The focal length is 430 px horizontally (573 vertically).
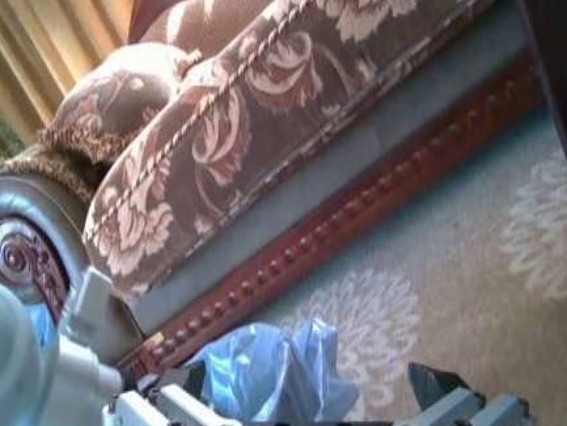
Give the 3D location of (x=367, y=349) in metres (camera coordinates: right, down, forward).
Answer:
(0.154, 0.188, 0.778)

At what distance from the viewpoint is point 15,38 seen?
2.486 m

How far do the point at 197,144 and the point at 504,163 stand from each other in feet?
2.130

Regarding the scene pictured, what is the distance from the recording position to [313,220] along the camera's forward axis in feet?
3.089

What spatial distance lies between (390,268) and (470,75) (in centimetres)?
33.1

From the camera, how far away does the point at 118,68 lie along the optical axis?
3.728 feet

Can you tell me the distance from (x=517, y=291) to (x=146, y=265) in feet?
2.313

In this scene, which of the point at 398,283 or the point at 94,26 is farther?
the point at 94,26

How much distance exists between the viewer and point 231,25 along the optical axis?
1631 millimetres

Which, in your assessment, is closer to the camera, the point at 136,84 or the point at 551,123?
the point at 551,123

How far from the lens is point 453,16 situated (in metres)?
0.736

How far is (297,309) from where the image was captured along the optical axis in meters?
1.045

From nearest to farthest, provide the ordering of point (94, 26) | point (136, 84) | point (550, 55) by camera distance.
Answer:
point (550, 55)
point (136, 84)
point (94, 26)

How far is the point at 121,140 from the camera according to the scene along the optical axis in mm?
1015

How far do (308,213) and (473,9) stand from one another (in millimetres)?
430

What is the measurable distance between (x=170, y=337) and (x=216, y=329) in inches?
4.71

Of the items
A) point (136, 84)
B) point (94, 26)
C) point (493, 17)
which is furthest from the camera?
point (94, 26)

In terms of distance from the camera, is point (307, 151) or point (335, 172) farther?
point (335, 172)

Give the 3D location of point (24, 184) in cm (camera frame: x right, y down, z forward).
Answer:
(-60.1, -5.0, 98.2)

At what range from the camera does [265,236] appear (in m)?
0.970

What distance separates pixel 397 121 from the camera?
87.6 centimetres

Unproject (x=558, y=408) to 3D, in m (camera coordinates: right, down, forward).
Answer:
(0.319, 0.170, 0.487)

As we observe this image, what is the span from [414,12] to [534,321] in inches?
16.58
